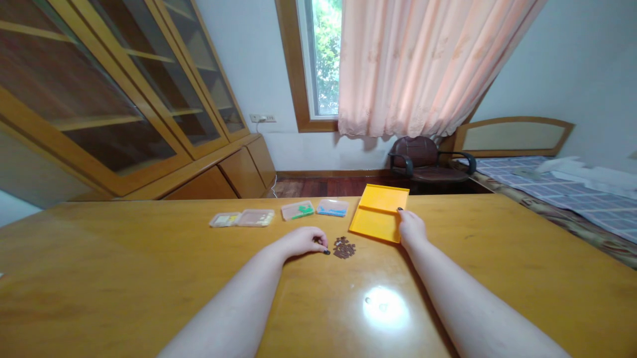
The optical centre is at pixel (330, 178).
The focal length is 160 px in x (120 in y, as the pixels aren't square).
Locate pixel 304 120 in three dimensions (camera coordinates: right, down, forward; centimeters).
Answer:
(-24.9, -72.7, 147.1)

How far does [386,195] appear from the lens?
460 millimetres

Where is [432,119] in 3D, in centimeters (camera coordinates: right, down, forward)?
(93.1, -72.3, 142.9)

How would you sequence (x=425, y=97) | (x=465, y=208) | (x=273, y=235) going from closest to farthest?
(x=273, y=235), (x=465, y=208), (x=425, y=97)

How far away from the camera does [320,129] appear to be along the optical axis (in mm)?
1538

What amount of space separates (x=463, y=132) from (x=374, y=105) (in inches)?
34.93

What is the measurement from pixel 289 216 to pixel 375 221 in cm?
25.4

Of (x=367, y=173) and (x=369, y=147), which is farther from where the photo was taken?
(x=367, y=173)

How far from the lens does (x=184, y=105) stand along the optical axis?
4.290 ft

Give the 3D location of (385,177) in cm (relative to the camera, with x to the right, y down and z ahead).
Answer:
(65.8, -2.5, 187.4)

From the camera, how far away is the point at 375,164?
5.950ft

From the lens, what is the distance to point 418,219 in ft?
1.23

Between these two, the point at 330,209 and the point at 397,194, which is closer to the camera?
the point at 397,194

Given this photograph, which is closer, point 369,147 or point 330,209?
point 330,209

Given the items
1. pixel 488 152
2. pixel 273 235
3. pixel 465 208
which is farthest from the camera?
pixel 488 152

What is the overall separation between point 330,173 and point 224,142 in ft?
3.69

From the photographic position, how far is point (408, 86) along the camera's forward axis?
1.23 metres

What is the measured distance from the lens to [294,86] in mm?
1287

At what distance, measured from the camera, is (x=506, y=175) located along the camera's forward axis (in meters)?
1.18

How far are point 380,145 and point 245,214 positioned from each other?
1.53 m

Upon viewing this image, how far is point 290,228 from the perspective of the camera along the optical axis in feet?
1.49

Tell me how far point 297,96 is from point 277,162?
0.86 metres

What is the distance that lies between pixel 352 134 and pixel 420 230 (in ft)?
4.64
